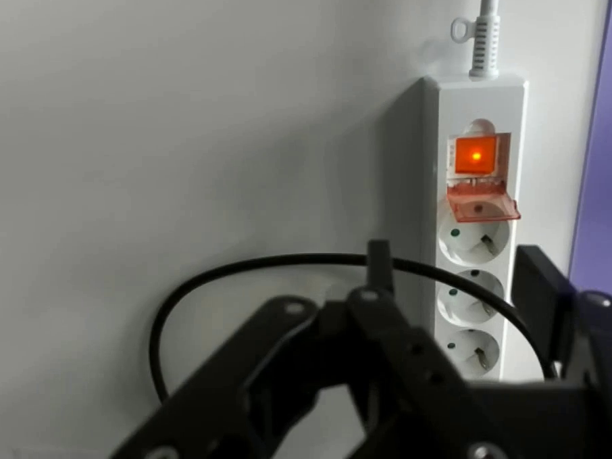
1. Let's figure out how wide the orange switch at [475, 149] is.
about 2.1 cm
